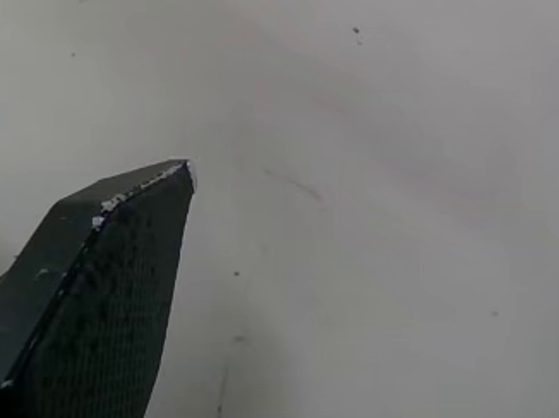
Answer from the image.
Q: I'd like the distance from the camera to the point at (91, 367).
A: 7.2 cm
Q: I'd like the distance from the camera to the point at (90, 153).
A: 12.1 cm
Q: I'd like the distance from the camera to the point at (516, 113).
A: 16.6 cm
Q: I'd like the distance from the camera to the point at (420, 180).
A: 14.6 cm
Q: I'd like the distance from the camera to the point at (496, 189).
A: 15.3 cm
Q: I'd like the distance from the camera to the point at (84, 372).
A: 7.1 cm
